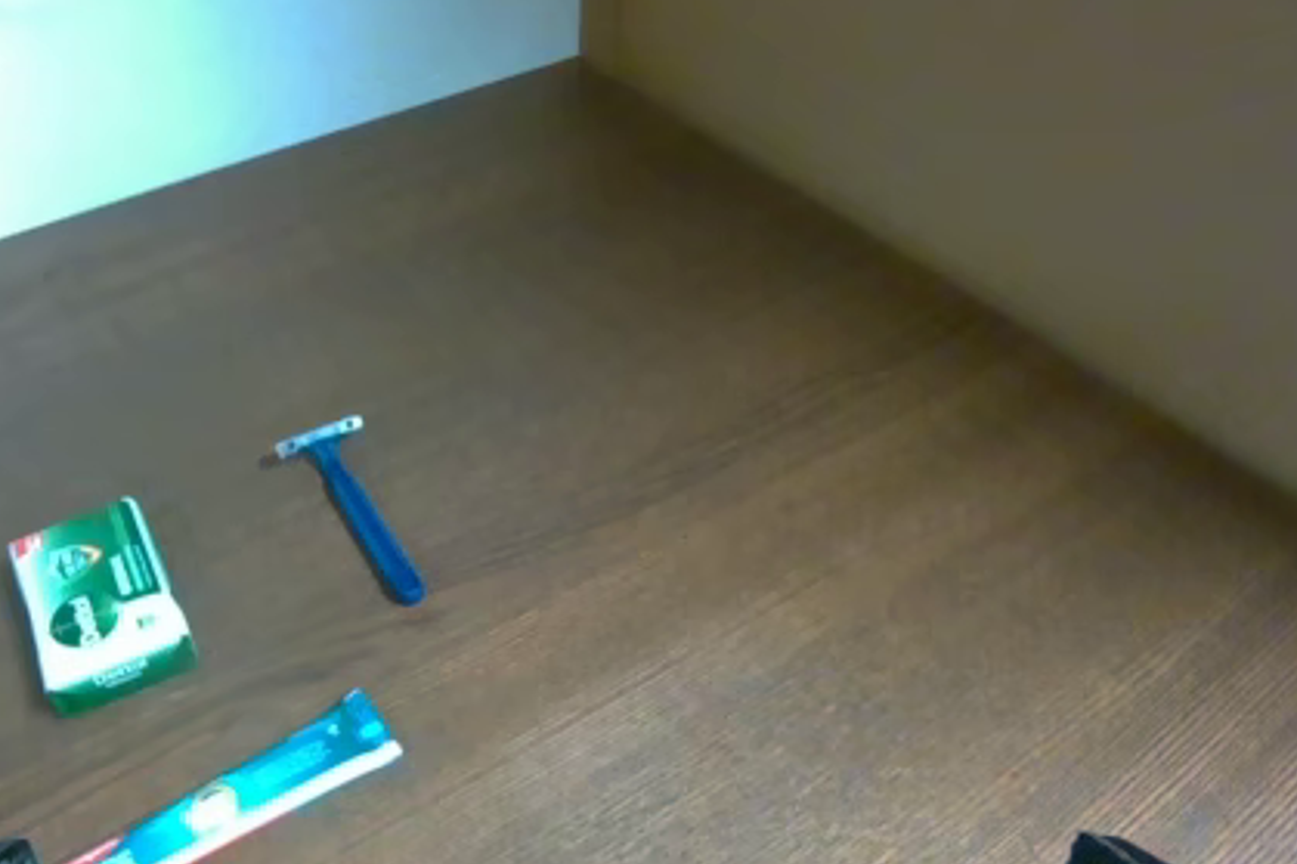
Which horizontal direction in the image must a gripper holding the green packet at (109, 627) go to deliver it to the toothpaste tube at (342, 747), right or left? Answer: Right.
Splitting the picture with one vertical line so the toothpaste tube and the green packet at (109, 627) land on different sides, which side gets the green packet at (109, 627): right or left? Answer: Left.
